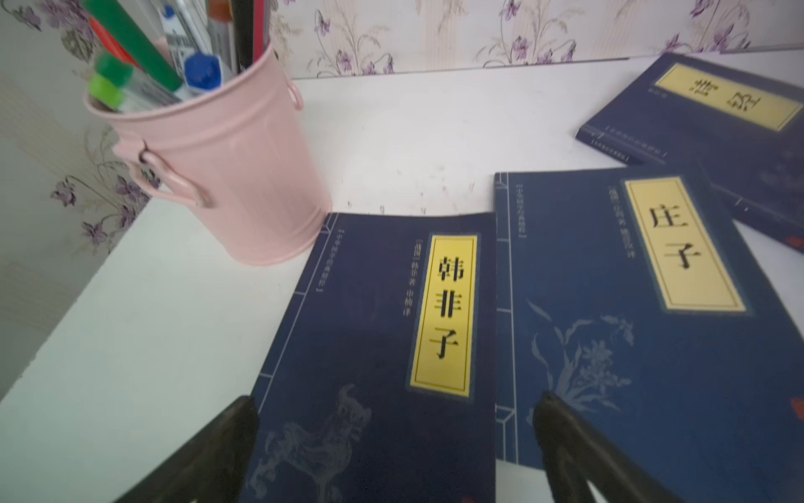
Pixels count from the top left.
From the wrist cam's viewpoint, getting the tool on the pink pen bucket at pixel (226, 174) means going up.
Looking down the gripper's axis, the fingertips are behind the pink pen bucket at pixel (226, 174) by 9.5cm.
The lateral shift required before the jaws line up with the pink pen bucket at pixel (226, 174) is 9.5cm to the left.
